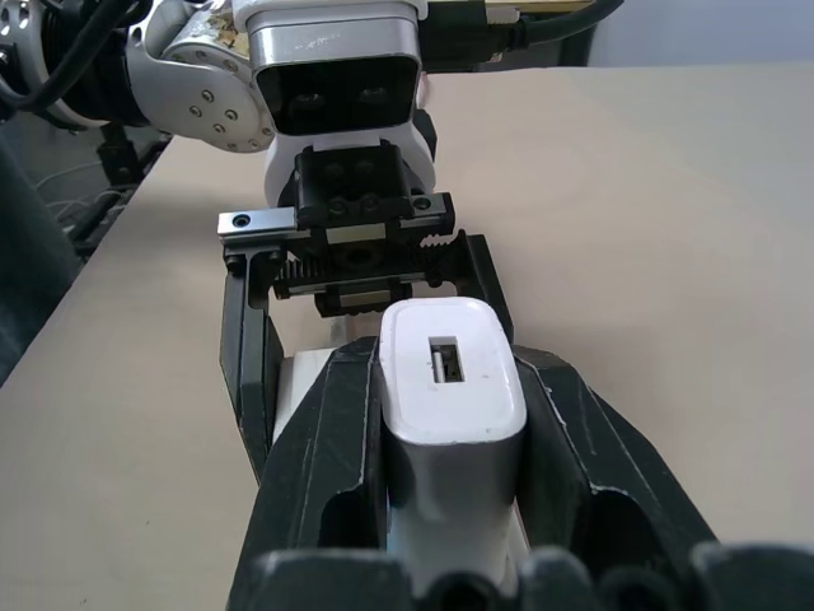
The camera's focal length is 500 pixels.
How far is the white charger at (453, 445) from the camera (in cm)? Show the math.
Physical size ≈ 1.9 cm
Opposite edges: (387, 448), (521, 442)
Size in the image = √((521 − 387)² + (448 − 442)²) = 134 px
Depth = focal length × physical size / size in the image = 500 × 1.9 / 134 = 7.1 cm
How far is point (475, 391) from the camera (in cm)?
7.7
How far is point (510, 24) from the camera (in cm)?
13.8
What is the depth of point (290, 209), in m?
0.162
